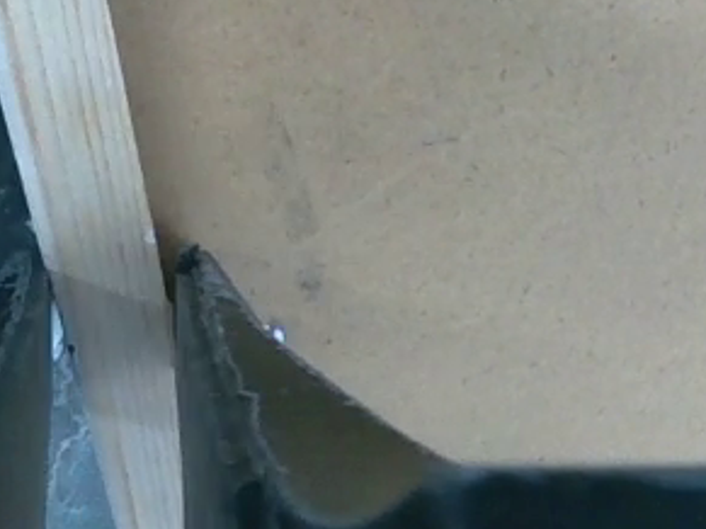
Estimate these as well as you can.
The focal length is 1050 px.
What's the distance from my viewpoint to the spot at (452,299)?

175 millimeters

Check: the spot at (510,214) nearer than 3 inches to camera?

No

